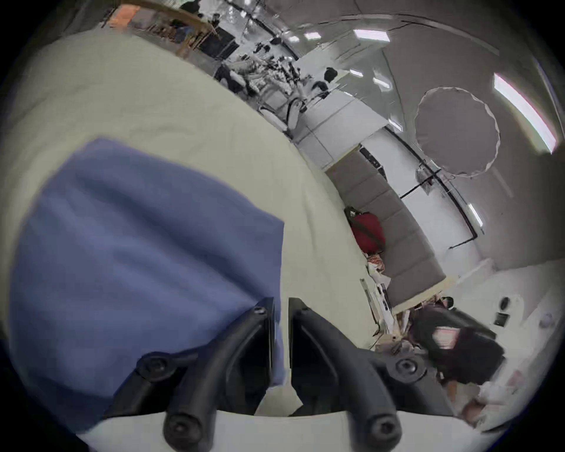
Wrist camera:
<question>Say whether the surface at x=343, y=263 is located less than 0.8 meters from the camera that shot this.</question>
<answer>yep</answer>
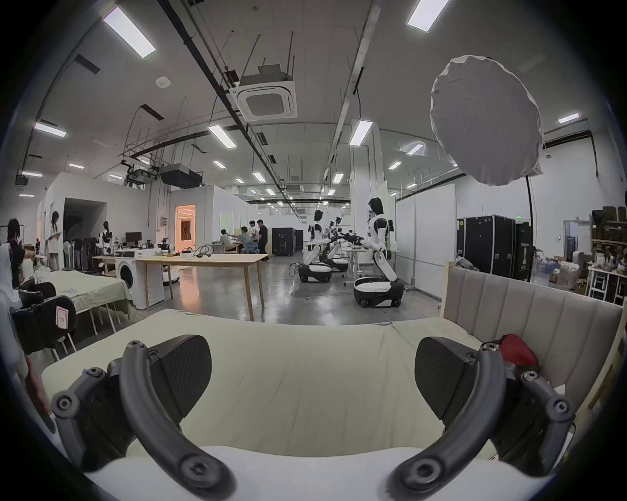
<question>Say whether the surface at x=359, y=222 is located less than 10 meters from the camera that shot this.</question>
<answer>yep</answer>
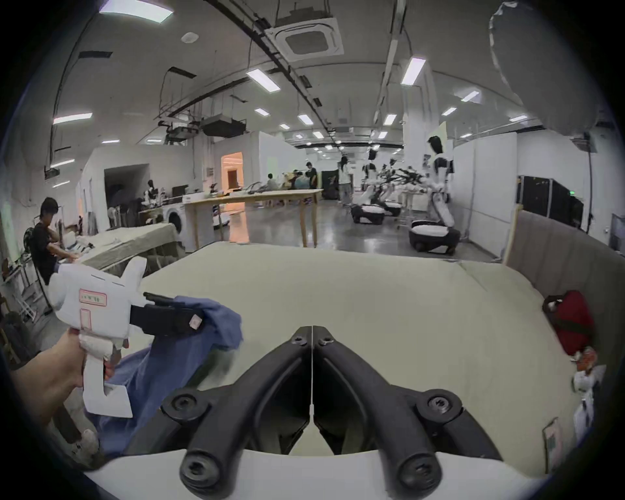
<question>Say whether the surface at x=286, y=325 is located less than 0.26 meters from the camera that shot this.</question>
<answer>nope</answer>
